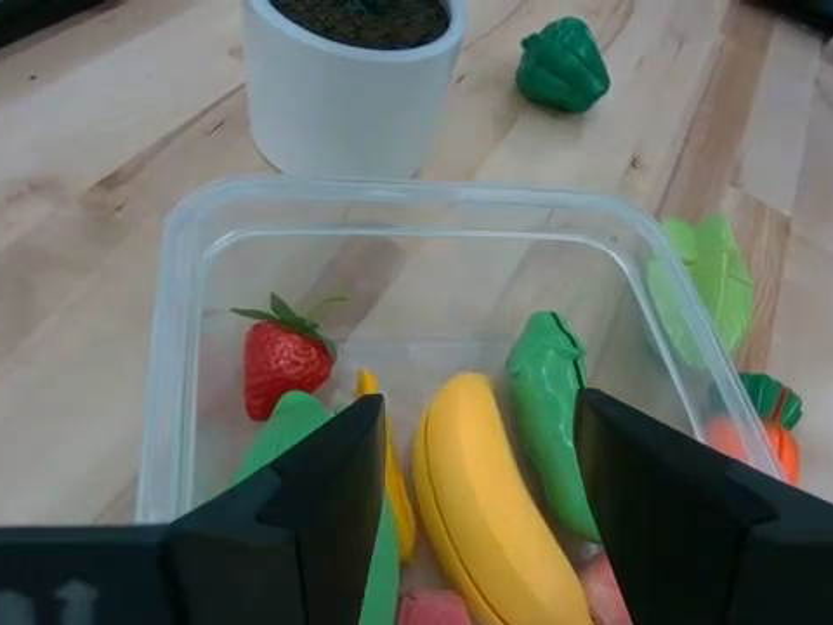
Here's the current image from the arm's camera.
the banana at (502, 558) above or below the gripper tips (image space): below
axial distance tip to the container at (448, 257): 4 inches
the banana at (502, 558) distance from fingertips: 3 inches
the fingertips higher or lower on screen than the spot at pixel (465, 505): higher
